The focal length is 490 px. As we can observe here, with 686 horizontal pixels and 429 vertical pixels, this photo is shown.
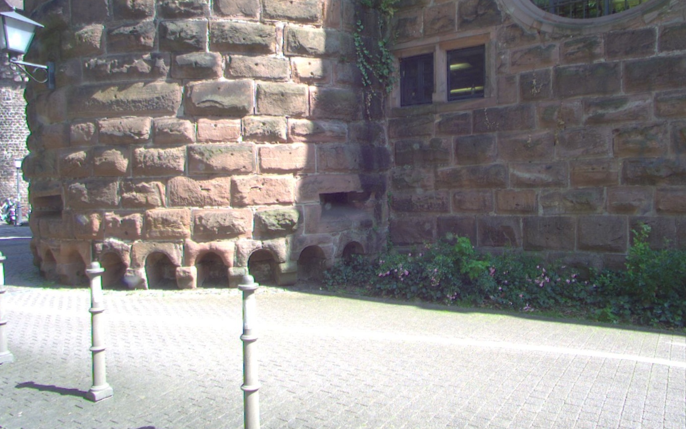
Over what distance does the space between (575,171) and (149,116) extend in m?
5.92

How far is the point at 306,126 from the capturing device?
714cm

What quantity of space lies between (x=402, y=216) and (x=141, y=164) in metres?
3.96

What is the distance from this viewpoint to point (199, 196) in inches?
271

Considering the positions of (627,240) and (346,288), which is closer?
(627,240)

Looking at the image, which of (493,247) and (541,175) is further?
(493,247)

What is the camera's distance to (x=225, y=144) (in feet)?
22.6

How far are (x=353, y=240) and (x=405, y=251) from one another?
943mm

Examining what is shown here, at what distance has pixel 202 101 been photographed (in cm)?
677

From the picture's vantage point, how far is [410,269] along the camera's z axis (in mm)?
6669

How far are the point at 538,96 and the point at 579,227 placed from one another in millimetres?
1841

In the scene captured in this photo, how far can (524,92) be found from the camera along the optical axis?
6.71 meters

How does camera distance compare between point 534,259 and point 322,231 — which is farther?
point 322,231

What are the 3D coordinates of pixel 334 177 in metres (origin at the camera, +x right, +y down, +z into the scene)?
(-0.11, -0.54, 7.44)

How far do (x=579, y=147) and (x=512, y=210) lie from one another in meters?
1.23

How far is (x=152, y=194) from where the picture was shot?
695 centimetres

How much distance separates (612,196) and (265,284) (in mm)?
5016

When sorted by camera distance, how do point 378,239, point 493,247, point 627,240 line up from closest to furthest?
point 627,240, point 493,247, point 378,239

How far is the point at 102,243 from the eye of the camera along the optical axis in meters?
7.17

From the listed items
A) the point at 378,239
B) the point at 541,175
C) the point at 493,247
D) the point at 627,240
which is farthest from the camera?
the point at 378,239

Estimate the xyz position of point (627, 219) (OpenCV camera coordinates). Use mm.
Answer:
(3702, 59, 6079)

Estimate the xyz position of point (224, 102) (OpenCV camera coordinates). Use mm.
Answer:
(-1616, -1485, 6811)

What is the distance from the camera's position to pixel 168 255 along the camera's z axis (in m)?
7.30
